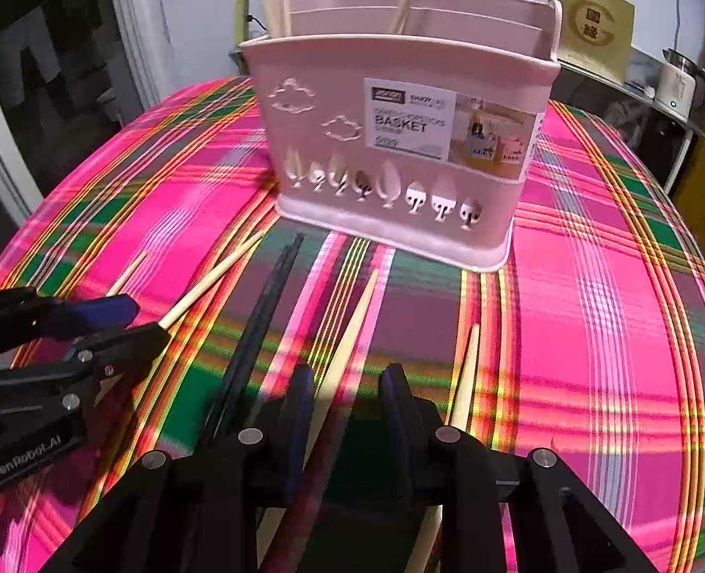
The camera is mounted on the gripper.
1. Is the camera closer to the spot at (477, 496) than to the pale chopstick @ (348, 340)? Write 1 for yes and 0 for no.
1
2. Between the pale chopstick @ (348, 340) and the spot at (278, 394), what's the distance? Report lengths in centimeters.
3.8
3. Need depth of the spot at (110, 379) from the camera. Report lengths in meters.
0.105
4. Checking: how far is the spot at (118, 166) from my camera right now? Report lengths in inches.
11.5
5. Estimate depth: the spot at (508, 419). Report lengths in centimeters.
11.2
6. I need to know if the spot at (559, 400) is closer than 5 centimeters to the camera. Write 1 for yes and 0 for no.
0
